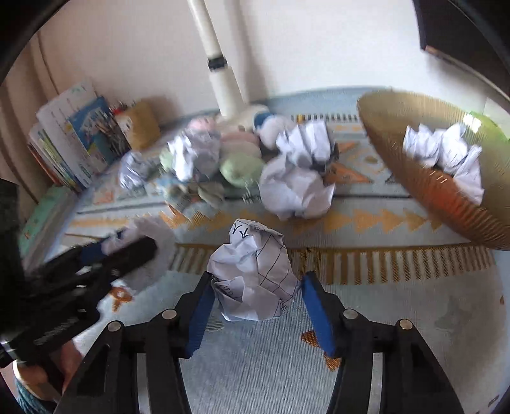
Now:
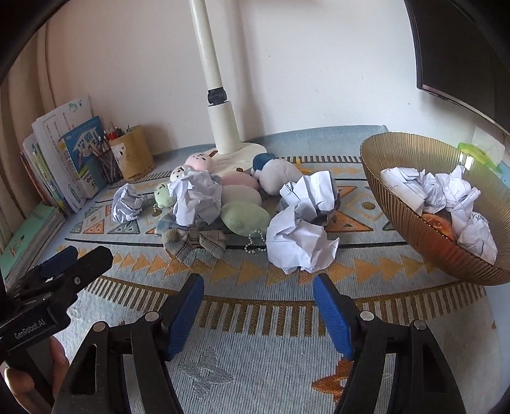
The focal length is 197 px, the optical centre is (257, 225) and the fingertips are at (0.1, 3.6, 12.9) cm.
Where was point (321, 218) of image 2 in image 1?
[317, 167]
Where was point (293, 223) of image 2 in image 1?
[284, 166]
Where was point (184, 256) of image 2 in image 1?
[184, 208]
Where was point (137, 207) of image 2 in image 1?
[143, 172]
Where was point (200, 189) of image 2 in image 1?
[199, 145]
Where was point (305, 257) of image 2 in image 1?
[296, 199]
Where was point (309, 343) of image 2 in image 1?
[301, 290]
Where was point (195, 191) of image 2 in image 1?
[193, 146]
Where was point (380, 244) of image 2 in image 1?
[382, 196]
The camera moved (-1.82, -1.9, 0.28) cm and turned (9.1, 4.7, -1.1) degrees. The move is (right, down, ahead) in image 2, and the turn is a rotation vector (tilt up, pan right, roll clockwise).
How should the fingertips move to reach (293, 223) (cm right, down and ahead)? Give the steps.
Same point in image 1: (284, 166)
Lens distortion: small
Corrected for the turn = (284, 166) rotated by (-9.1, -4.7, 1.1) degrees = (268, 199)
Parallax in x = 268 - 293 = -25 px
Pixels from centre = 268 - 257 = 11 px
Depth = (focal length × move right - pixels from centre × move ahead) / parallax = (197 × (-1.82) - 11 × 0.28) / (-25) = (-358.54 - 3.08) / (-25) = -361.62 / (-25) = 14.5 cm
Right of the camera = (x - centre x) × depth / focal length = (293 - 257) × 14.5 / 197 = 2.6 cm
Down from the camera = (y - centre y) × depth / focal length = (223 - 225) × 14.5 / 197 = -0.1 cm
From the fingertips = (right, down, depth) - fingertips = (2.6, -0.1, 14.5) - (0.1, 3.6, 12.9) = (2.5, -3.7, 1.6) cm
Would the fingertips close on that exact spot? no
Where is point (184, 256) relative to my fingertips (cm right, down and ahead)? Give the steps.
Same point in image 1: (184, 208)
Lens distortion: small
Corrected for the turn = (184, 208) rotated by (-9.1, -4.7, 1.1) degrees = (165, 238)
Parallax in x = 165 - 184 = -19 px
Pixels from centre = 165 - 257 = -92 px
Depth = (focal length × move right - pixels from centre × move ahead) / parallax = (197 × (-1.82) - (-92) × 0.28) / (-19) = (-358.54 - (-25.76)) / (-19) = -332.78 / (-19) = 17.5 cm
Right of the camera ≈ -6.8 cm
Down from the camera ≈ 2.9 cm
From the fingertips = (right, down, depth) - fingertips = (-6.8, 2.9, 17.5) - (0.1, 3.6, 12.9) = (-6.9, -0.7, 4.6) cm
Would the fingertips close on that exact spot? no
